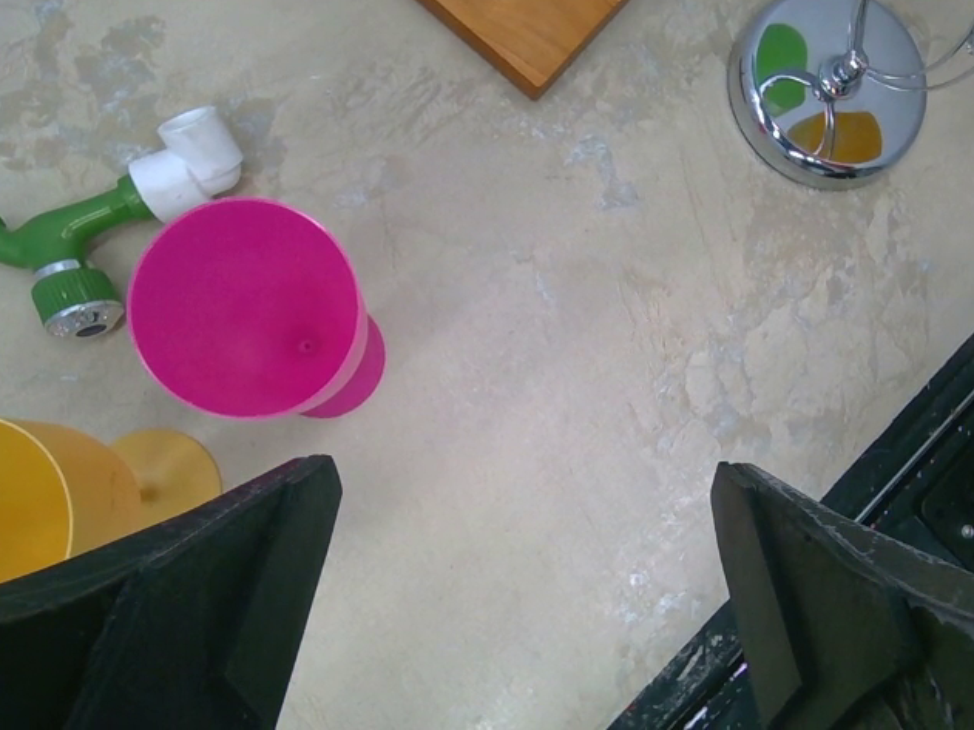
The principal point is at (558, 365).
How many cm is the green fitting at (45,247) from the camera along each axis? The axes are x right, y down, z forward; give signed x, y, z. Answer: -28.2, -6.5, 36.1
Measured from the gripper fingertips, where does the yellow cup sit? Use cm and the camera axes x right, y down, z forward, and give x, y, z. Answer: -23.3, 3.3, 14.3
